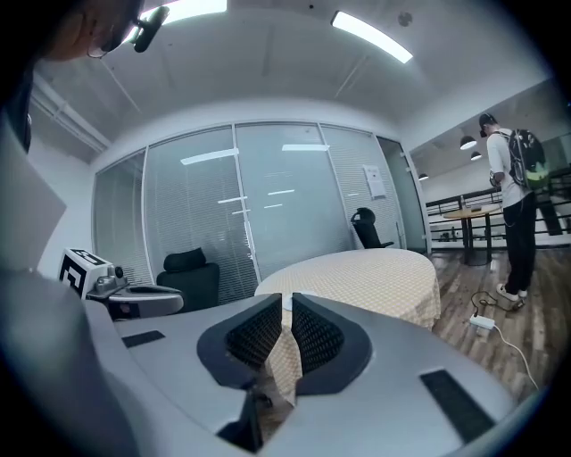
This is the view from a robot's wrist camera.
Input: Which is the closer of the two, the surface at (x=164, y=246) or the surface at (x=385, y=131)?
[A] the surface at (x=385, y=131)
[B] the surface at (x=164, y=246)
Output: B
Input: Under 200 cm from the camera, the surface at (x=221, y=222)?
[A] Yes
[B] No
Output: A
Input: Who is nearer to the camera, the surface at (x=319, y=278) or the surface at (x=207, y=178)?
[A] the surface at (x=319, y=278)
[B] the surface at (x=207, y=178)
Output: A
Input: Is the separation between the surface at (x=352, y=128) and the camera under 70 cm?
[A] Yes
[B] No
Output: B
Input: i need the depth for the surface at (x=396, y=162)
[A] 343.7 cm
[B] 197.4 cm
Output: B
